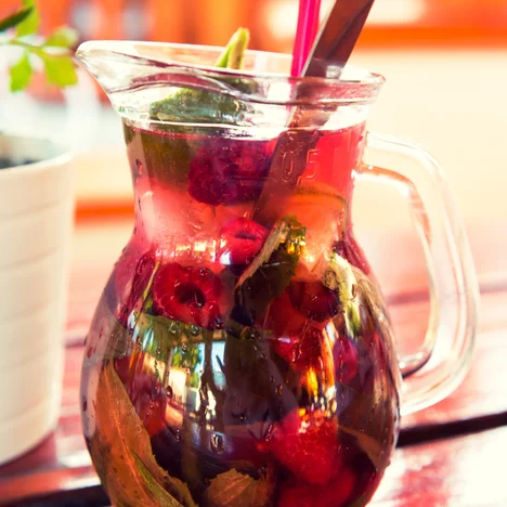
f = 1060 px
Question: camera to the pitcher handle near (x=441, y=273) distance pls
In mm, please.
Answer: 343 mm.

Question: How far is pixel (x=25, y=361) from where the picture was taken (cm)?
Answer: Around 38.2 cm.

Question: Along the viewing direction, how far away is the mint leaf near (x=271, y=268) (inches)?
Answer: About 11.7 in.

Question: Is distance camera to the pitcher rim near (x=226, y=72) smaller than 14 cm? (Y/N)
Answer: N

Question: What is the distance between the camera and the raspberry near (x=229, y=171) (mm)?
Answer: Around 298 mm.

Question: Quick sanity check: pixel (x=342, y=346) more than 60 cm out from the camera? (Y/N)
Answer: N

